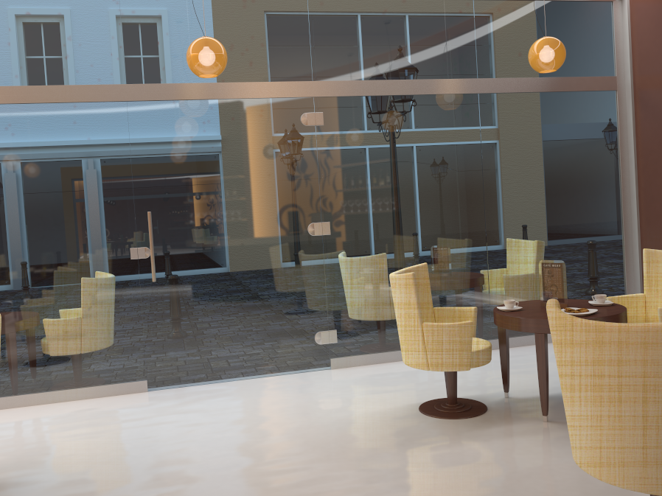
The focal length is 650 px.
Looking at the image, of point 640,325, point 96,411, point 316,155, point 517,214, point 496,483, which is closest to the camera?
point 640,325

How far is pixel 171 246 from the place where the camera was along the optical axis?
5.64m

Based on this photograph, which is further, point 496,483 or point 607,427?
point 496,483

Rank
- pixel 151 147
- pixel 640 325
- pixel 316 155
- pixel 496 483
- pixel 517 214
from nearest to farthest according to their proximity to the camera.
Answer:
pixel 640 325 < pixel 496 483 < pixel 151 147 < pixel 316 155 < pixel 517 214

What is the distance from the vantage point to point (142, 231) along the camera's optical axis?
219 inches

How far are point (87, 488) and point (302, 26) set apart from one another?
416 centimetres

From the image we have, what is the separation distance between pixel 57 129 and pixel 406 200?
314 cm

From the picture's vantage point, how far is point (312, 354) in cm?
600

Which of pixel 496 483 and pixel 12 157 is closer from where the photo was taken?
pixel 496 483

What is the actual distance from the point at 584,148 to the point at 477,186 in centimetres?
124

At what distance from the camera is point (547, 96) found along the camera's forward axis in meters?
6.51

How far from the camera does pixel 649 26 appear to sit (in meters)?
6.39

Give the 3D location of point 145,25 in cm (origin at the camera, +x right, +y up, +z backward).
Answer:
(-158, 190, -551)

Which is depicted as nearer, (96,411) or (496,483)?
(496,483)

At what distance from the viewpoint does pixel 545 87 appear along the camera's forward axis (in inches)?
256

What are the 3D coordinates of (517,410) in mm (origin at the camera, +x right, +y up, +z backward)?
(1288, -1123, -4570)

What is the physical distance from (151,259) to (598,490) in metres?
3.80

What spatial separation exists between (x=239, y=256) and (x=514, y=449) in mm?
2904

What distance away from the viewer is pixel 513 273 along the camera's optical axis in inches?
256

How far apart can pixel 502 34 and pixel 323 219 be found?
255cm

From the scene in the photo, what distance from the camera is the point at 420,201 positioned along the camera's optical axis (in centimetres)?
621

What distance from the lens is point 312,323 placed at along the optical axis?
599 centimetres

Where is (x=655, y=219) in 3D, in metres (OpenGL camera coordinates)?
(3.20, 0.28, -6.52)
